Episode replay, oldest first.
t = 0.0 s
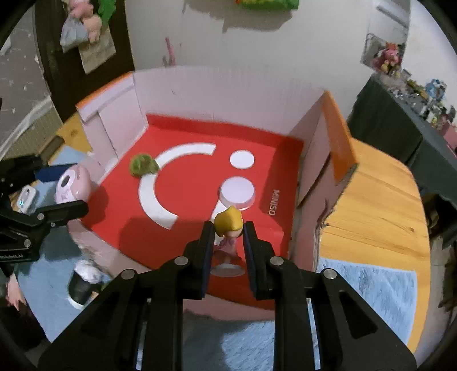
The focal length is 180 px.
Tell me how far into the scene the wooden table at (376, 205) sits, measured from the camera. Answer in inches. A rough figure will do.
8
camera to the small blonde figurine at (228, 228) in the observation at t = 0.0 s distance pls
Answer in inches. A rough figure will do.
4
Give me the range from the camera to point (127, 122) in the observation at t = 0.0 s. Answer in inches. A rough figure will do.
9
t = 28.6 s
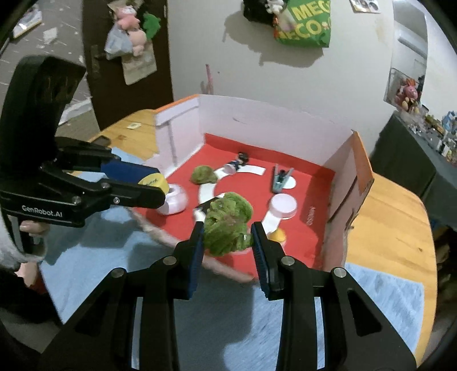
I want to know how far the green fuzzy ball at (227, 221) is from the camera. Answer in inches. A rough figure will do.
4
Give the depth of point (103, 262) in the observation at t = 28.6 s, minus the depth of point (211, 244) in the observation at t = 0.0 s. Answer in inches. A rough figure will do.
3
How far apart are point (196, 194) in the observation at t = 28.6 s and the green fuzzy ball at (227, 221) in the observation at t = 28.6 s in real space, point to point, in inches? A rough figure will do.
6
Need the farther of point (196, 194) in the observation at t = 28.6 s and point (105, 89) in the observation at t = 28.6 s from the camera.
point (105, 89) in the observation at t = 28.6 s
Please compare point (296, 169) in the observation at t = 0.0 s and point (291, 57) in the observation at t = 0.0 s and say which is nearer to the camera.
point (296, 169) in the observation at t = 0.0 s
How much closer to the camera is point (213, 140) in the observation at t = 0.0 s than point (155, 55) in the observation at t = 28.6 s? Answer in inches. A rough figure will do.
34
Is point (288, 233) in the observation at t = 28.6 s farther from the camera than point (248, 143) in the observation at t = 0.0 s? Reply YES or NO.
NO
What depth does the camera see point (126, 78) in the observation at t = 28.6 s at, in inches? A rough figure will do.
39
